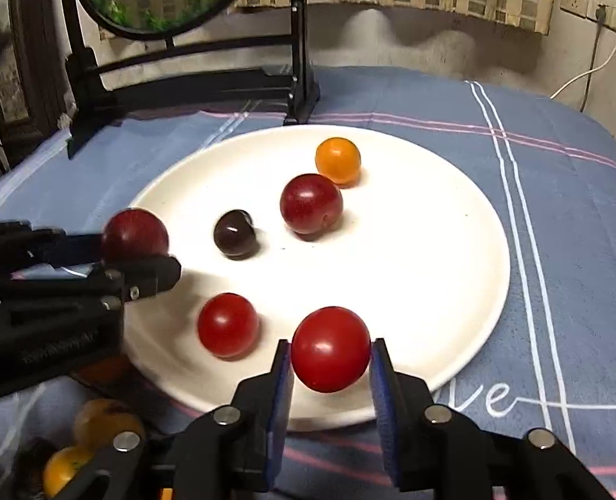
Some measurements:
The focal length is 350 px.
The spot at pixel (535, 64) appears at a camera distance of 71.9 cm.
Of the spot at pixel (474, 158) and the spot at pixel (503, 197), the shallower in depth is the spot at pixel (503, 197).
The distance from the camera to the spot at pixel (171, 250) is 23.4 cm.
Between the spot at pixel (195, 225) and the spot at pixel (99, 347), the one closer to the camera is the spot at pixel (99, 347).
The direct distance between the spot at pixel (503, 197) and the spot at pixel (535, 64) works out to 83.1 cm.
Straight-line distance, the spot at pixel (99, 347) to the spot at pixel (268, 79): 36.6 cm.
The z-distance from the camera to the spot at pixel (268, 79) is 37.5 cm.
The distance from the spot at pixel (195, 225) to the spot at pixel (474, 158) is 25.0 cm.
